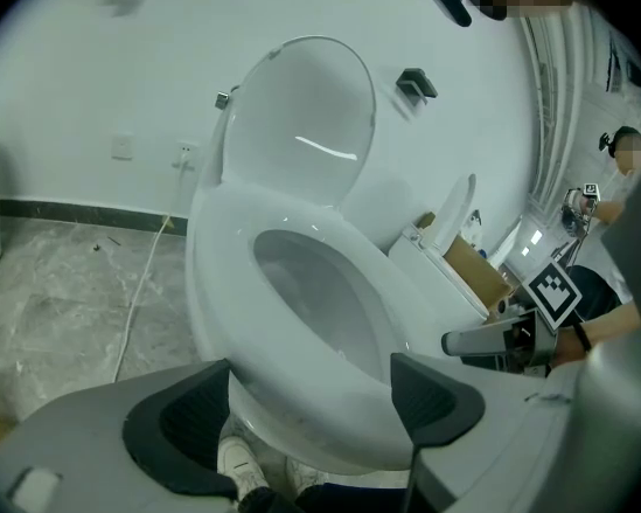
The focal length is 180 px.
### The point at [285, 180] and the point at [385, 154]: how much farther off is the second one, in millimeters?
about 419 millimetres

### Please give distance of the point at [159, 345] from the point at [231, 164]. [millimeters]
about 504 millimetres

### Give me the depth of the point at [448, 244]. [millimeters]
about 980 millimetres

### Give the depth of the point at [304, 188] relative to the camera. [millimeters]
about 415 millimetres

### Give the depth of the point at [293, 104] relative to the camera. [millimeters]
about 308 millimetres

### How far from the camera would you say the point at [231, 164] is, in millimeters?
about 305 millimetres

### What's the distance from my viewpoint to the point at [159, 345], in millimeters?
about 338 millimetres

